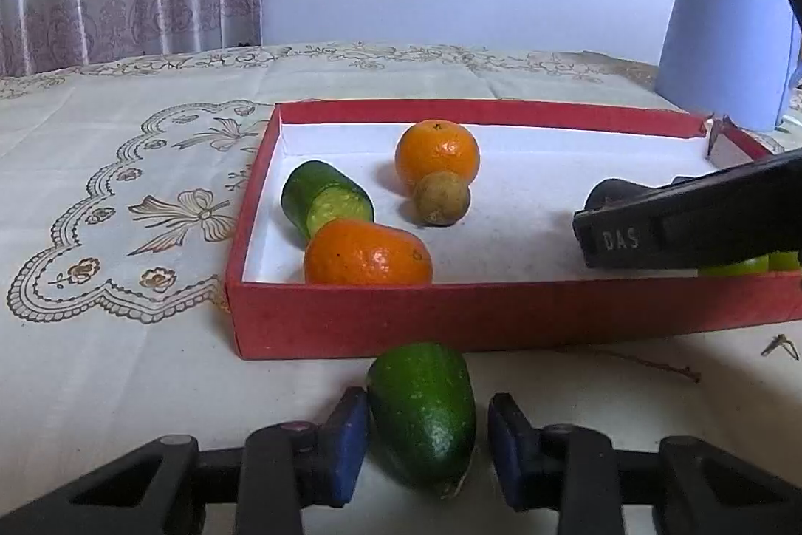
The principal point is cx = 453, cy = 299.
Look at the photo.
Query: Where is the light blue kettle located with respect to the camera? Answer as x, y, z in mm, with axes x right, y down, z forward.
Result: (302, -232, 460)
